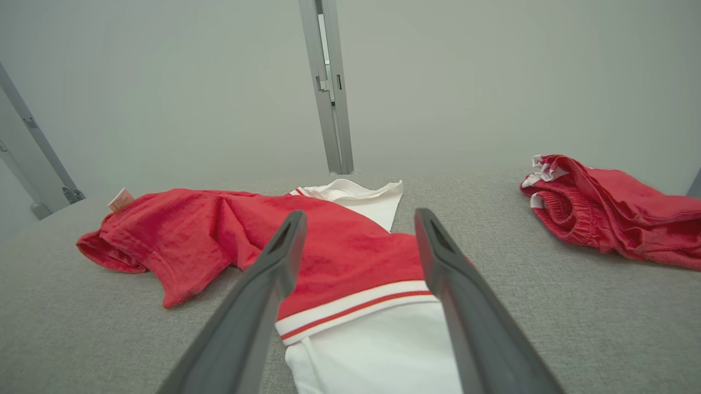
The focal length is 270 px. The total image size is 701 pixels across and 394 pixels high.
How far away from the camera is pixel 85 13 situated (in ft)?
2.17

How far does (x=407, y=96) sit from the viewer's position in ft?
2.18

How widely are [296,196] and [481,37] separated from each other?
1.855 ft

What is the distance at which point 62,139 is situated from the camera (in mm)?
870

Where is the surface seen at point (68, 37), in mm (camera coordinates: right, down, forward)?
(-780, -436, 698)

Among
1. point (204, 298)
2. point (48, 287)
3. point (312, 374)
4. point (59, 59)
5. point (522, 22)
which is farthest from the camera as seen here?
point (59, 59)

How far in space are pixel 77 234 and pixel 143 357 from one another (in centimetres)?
30.6

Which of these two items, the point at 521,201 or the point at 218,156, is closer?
the point at 521,201

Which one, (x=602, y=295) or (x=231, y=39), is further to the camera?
(x=231, y=39)

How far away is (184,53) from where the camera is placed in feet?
2.24

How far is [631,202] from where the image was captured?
225 millimetres

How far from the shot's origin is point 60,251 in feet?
1.15

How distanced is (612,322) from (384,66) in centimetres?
61.0

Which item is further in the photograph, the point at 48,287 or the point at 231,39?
the point at 231,39

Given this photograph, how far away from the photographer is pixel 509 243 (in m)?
0.27

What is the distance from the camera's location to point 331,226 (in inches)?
9.90

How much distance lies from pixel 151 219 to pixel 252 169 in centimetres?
57.7

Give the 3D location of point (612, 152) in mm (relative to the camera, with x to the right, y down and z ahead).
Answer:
(657, -107, 663)

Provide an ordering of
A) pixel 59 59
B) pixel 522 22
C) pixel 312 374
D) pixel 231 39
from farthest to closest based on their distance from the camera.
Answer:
pixel 59 59
pixel 231 39
pixel 522 22
pixel 312 374

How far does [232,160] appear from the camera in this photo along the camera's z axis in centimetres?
82.1

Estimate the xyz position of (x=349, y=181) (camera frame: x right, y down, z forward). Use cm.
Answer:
(-0.2, -1.8, 35.9)

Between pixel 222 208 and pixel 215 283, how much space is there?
7.8 cm

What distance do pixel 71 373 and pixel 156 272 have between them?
0.10 meters
